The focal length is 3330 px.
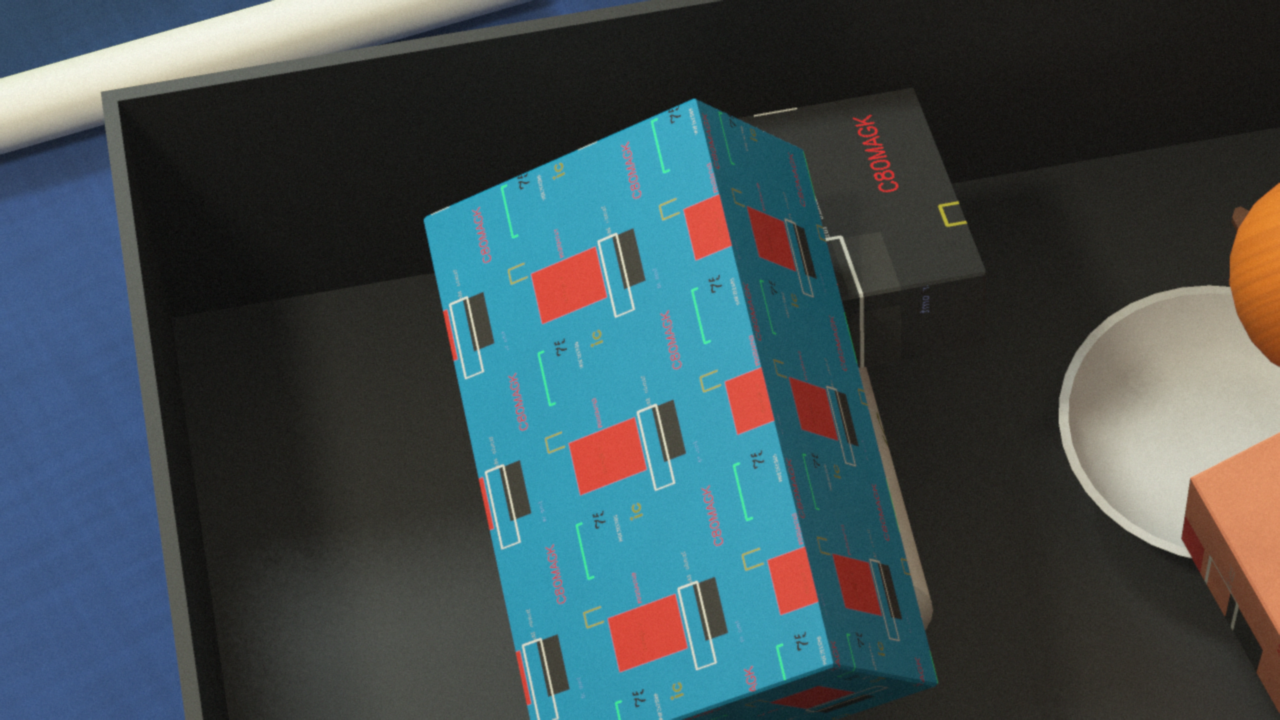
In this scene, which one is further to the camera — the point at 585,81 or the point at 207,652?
the point at 585,81

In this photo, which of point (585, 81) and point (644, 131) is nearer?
point (644, 131)

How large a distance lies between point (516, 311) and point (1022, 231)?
9.37 inches

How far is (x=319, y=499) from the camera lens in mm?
1053

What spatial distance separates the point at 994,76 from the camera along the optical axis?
107.0 centimetres

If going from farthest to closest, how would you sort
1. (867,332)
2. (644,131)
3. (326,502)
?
(326,502), (867,332), (644,131)

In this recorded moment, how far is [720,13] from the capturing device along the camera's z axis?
1.016 meters

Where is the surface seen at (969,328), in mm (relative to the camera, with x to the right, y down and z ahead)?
(98, -9, 987)

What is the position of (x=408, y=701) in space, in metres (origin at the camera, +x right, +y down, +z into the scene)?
(-0.071, 0.104, 1.014)

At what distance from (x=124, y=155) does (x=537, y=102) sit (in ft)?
0.435

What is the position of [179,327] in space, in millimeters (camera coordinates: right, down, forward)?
(-151, -11, 1090)

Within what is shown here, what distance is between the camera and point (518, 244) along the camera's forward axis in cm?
93.5

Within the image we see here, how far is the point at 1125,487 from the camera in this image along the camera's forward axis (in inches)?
41.06

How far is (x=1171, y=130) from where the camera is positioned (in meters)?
1.115

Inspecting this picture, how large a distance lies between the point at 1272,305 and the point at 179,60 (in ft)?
1.288

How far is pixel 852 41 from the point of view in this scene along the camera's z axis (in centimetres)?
104.0

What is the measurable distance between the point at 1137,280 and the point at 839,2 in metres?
0.150

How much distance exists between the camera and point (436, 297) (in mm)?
1095

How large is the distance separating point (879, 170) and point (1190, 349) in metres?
0.133

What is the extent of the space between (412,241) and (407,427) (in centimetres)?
6.2

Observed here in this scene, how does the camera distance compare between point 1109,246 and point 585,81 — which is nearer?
point 585,81

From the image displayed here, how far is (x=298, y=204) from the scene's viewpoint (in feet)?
3.459

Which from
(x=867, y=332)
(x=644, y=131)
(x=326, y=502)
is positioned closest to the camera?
(x=644, y=131)
